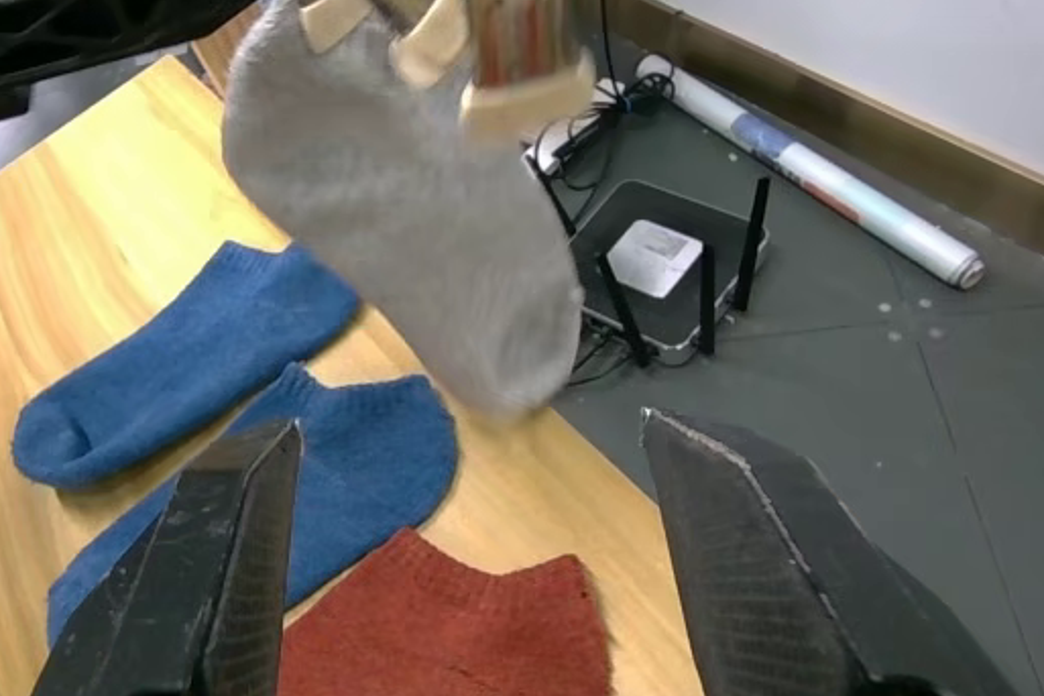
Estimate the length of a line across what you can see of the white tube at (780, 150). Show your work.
Real span ≈ 53.6 cm
Edges: (641, 61), (980, 279)
Span in the image = √((980 - 641)² + (279 - 61)²) = 403 px
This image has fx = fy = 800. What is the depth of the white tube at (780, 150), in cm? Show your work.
Depth = focal length · real span / span in the image = 800 · 53.6 / 403 = 106.4 cm
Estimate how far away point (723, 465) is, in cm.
7.9
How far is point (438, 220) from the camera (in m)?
0.240
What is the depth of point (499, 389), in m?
0.293
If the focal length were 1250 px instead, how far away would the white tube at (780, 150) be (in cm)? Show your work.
Depth = focal length · real span / span in the image = 1250 · 53.6 / 403 = 166.3 cm
